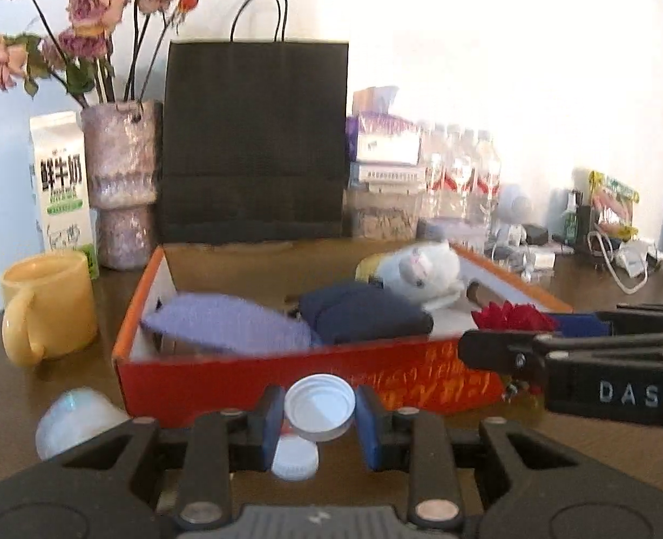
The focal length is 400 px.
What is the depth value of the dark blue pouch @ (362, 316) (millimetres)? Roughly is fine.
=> 280 mm
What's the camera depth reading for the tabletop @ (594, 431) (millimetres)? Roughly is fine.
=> 247 mm
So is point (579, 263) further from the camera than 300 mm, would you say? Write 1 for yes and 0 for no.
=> 1
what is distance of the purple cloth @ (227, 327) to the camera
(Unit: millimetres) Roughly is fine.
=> 281 mm
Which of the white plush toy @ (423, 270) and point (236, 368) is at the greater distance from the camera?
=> The white plush toy @ (423, 270)
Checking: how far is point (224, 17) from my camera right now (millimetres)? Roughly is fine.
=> 554 mm
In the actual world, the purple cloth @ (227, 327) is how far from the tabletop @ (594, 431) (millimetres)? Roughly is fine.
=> 296 mm
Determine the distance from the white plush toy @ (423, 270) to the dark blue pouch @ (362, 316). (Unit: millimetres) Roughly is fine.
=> 84 mm
